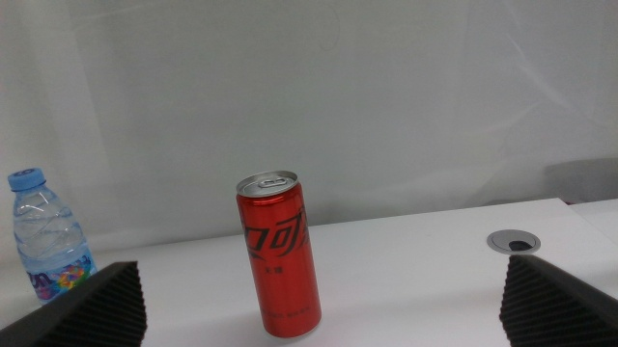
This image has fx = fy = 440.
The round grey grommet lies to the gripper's right.
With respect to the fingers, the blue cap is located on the left.
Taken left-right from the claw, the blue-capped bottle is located 27.2 cm left.
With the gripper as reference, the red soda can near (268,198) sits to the left.
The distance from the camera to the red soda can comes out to 34.5 cm.
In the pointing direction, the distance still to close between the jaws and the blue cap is 30.6 cm.
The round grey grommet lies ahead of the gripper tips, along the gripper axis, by 34.5 cm.
